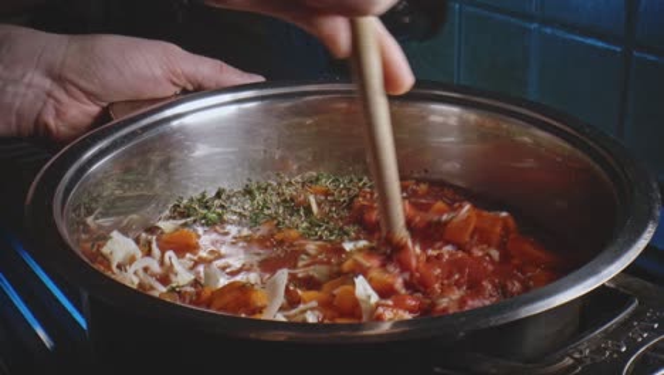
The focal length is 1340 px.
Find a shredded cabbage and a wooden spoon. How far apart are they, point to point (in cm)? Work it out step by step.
Shredded cabbage: pixel (275, 293), depth ≈ 69.6 cm
Wooden spoon: pixel (379, 128), depth ≈ 66.2 cm
Difference in the image plane ≈ 9.9 cm
Depth difference = 69.6 - 66.2 = 3.4 cm
Straight-line distance = √(difference in the image plane² + depth difference²) = √(9.9² + 3.4²) = 10.5 cm
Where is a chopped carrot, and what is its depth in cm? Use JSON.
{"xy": [239, 299], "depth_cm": 67.0}
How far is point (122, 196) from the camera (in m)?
0.815
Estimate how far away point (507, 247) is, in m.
0.766
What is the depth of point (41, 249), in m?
0.632
